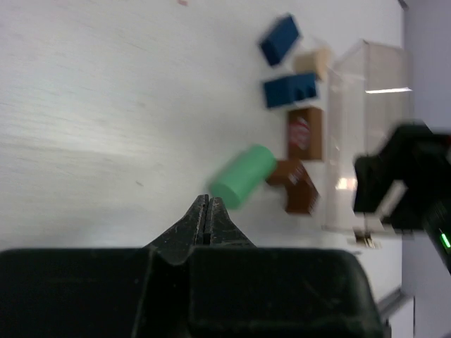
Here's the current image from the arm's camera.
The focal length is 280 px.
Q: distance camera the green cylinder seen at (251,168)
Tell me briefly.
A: Approximately 0.264 metres.
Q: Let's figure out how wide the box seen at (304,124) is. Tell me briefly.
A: Just about 0.041 metres.
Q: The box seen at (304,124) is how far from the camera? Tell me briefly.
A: The depth is 0.330 metres.
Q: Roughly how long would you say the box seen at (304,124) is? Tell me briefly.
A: I'd say 0.060 metres.
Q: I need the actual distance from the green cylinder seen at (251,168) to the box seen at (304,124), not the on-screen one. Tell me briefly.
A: It's about 0.111 metres.
